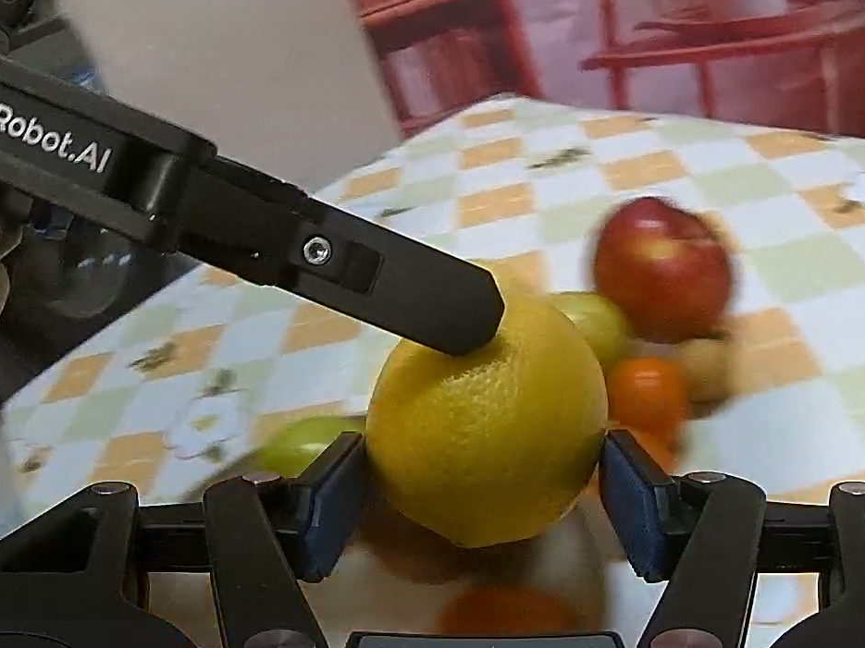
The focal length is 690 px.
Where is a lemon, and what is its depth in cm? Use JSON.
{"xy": [482, 447], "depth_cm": 12.5}
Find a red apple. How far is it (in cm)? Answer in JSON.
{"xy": [662, 264], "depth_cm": 28.0}
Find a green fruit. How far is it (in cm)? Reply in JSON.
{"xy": [596, 314], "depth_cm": 28.3}
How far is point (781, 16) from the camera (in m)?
0.84
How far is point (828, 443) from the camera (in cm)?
23.4
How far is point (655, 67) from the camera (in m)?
0.90
